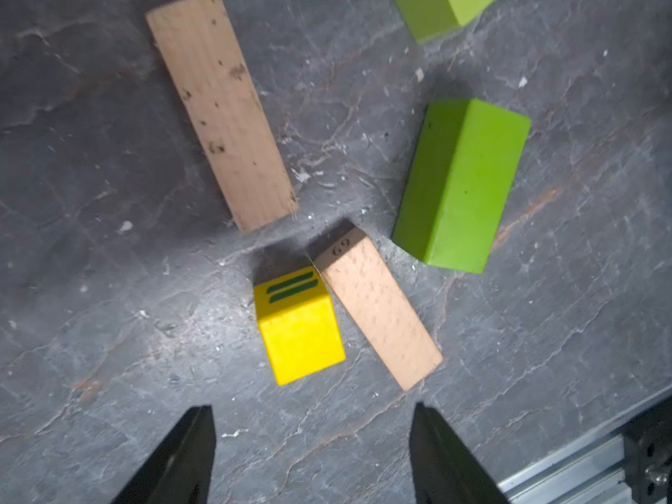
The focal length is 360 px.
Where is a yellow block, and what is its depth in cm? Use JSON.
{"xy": [294, 302], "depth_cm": 13.5}
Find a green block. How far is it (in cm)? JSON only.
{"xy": [472, 136], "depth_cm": 13.3}
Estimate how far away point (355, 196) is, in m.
0.158
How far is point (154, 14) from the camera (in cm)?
11.3
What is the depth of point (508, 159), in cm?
14.0
